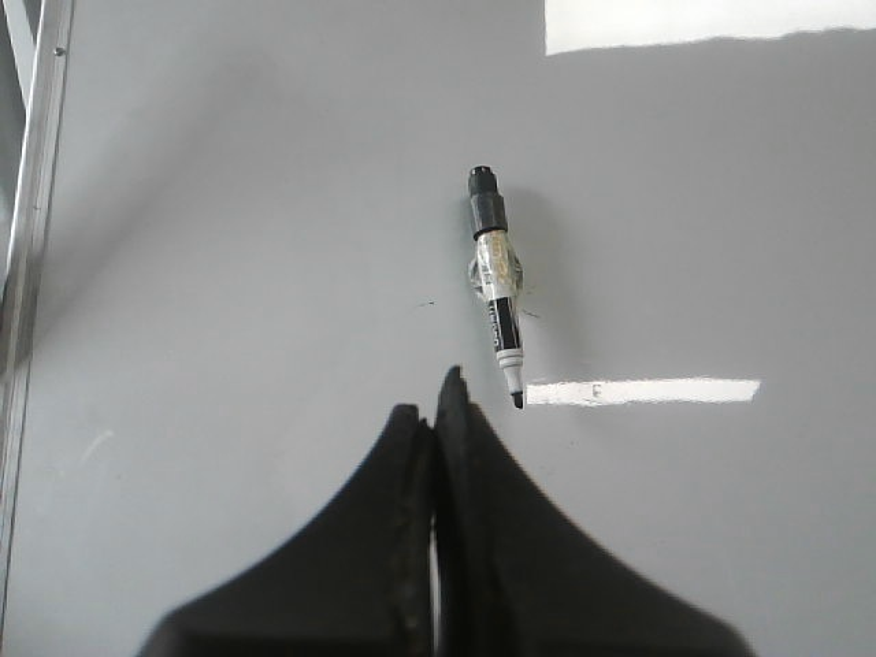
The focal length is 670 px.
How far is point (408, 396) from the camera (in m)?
0.374
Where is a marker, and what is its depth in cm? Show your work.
Location: (493, 281)
Opposite edges: (469, 175), (522, 370)
Span in pixels = √((522 − 469)² + (370 − 175)²) = 202 px
Real span ≈ 11.5 cm
Distance = focal length × real span ÷ span in pixels = 670 × 11.5 ÷ 202 = 38.1 cm
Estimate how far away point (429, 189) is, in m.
0.399
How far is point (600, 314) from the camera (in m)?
0.378
